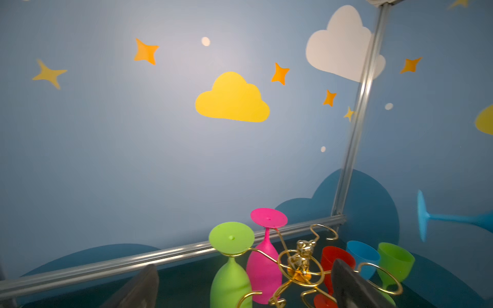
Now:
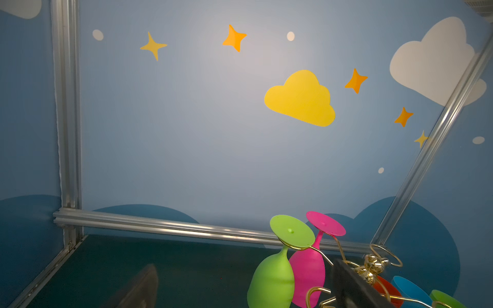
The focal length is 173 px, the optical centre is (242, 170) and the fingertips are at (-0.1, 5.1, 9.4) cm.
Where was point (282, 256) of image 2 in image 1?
[231, 264]
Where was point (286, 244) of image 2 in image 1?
[226, 254]
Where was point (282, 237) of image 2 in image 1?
[219, 249]
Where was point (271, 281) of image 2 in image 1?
[225, 293]
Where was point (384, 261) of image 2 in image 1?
[311, 244]
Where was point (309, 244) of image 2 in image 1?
[247, 247]
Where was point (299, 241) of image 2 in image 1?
[238, 247]
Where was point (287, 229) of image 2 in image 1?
[228, 237]
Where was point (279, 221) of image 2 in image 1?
[219, 231]
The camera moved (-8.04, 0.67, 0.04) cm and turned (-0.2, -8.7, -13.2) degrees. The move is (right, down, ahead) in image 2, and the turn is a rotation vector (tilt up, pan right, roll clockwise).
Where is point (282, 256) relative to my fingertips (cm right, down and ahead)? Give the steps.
Same point in image 1: (231, 264)
Lens distortion: small
Without the rotation = (231, 264) rotated by (0.2, 8.7, 13.2) degrees = (236, 261)
Disparity in x = 236 - 282 = -46 px
Pixels from centre = 236 - 242 = -6 px
Depth = (focal length * move right - pixels from centre * move ahead) / disparity = (173 * (-8.04) - (-6) * 0.04) / (-46) = (-1390.92 - (-0.24)) / (-46) = -1390.68 / (-46) = 30.2 cm
Right of the camera ~ 6.9 cm
Down from the camera ~ 13.8 cm
Offset = (right, down, depth) - fingertips = (6.9, 13.8, 30.2) - (-0.1, 5.1, 9.4) = (7.0, 8.7, 20.8) cm
Is that point where the fingertips would close? no
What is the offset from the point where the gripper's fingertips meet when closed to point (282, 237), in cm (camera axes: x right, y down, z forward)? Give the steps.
Same point in image 1: (219, 249)
Lens distortion: small
Without the rotation = (219, 249) rotated by (0.2, 8.7, 13.2) degrees = (228, 243)
Disparity in x = 228 - 282 = -54 px
Pixels from centre = 228 - 242 = -14 px
Depth = (focal length * move right - pixels from centre * move ahead) / disparity = (173 * (-8.04) - (-14) * 0.04) / (-54) = (-1390.92 - (-0.56)) / (-54) = -1390.36 / (-54) = 25.7 cm
Right of the camera ~ 5.8 cm
Down from the camera ~ 9.2 cm
Offset = (right, down, depth) - fingertips = (5.8, 9.2, 25.7) - (-0.1, 5.1, 9.4) = (5.9, 4.1, 16.3) cm
Is that point where the fingertips would close? no
